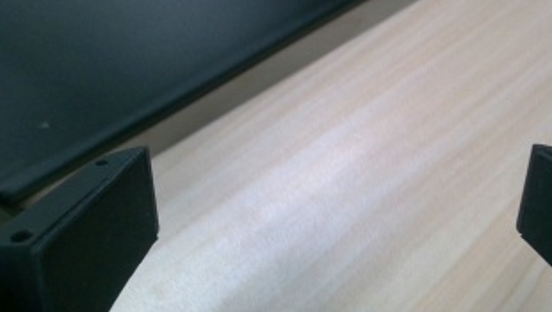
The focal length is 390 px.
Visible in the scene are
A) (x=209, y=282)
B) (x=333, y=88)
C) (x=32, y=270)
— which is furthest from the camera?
(x=333, y=88)

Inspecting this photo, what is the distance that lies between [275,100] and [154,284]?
0.109 m

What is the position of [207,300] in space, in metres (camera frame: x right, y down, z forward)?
(-0.028, 0.059, 0.164)

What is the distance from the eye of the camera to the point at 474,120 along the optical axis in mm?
206

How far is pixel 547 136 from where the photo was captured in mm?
199

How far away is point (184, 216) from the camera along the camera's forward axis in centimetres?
18.2

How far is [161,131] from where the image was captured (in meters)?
0.205

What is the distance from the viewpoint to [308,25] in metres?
0.236

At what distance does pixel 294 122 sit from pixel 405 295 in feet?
0.324

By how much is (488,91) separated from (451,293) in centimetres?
11.9

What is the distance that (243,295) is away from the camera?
16.5 centimetres

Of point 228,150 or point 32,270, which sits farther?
point 228,150

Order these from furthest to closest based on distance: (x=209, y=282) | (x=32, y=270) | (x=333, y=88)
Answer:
(x=333, y=88) > (x=209, y=282) > (x=32, y=270)

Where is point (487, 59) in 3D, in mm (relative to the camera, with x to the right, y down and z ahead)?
(130, -59, 227)

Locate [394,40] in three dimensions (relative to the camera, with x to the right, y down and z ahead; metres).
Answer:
(0.075, -0.073, 0.236)

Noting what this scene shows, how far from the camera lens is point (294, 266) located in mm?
171

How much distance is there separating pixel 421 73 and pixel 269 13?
3.95 inches

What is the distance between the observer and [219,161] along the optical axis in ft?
0.642

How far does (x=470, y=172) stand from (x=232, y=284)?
127 mm

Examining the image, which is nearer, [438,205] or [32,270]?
[32,270]

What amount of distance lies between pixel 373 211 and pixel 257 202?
5.5 cm

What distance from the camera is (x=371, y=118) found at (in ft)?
0.681
